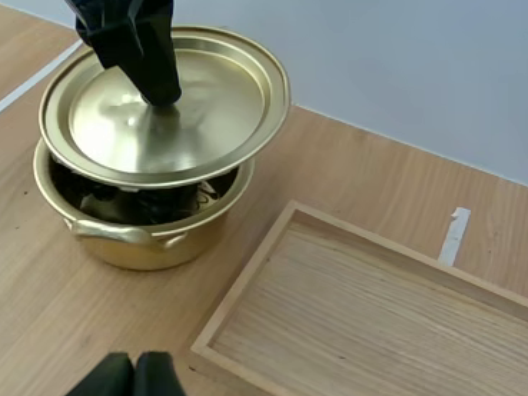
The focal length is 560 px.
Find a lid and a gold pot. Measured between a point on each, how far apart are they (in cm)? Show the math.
Lid: pixel (102, 130), depth ~ 37.2 cm
Gold pot: pixel (143, 248), depth ~ 38.5 cm
Offset in the image plane ~ 8.4 cm
Depth offset = 38.5 - 37.2 = 1.3 cm
Straight-line distance = sqrt(offset in the image plane**2 + depth offset**2) = sqrt(8.4**2 + 1.3**2) = 8.5 cm
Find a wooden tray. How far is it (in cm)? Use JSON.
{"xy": [477, 395], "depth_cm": 36.2}
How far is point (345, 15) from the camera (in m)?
0.481
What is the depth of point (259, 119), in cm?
37.0
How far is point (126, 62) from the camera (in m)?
0.263
